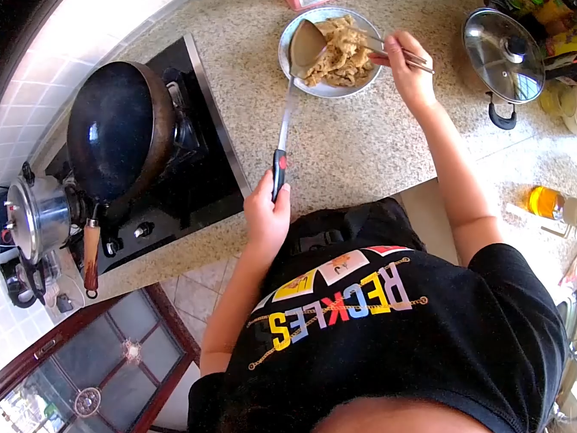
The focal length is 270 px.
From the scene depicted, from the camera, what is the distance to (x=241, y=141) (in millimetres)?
537

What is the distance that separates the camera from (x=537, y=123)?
1.312ft

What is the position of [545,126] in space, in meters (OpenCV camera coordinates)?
(0.645, -0.226, 0.394)

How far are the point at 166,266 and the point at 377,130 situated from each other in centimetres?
61.2

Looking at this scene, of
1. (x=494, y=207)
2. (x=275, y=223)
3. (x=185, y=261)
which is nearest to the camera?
(x=275, y=223)

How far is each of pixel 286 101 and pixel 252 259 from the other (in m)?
0.316

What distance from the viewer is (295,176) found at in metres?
0.537

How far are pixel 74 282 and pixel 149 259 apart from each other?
50.5 cm

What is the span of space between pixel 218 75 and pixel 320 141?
0.274 meters

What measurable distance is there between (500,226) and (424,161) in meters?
0.268

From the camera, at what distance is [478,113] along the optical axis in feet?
1.421

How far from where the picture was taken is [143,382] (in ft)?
4.009

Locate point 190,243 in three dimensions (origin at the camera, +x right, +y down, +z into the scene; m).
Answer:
(-0.245, 0.068, 0.625)

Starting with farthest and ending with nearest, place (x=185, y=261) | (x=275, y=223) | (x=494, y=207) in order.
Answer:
1. (x=185, y=261)
2. (x=494, y=207)
3. (x=275, y=223)

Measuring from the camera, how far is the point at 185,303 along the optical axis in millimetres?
1769

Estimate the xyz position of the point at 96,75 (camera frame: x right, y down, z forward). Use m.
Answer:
(-0.403, -0.281, 0.376)

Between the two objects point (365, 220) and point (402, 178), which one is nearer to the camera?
point (365, 220)

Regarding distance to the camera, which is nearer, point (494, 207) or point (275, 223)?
point (275, 223)

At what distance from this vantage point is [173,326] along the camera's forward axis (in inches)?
67.15

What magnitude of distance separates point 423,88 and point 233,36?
1.421 ft

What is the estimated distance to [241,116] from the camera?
0.525 meters

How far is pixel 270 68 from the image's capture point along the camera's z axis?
19.30 inches
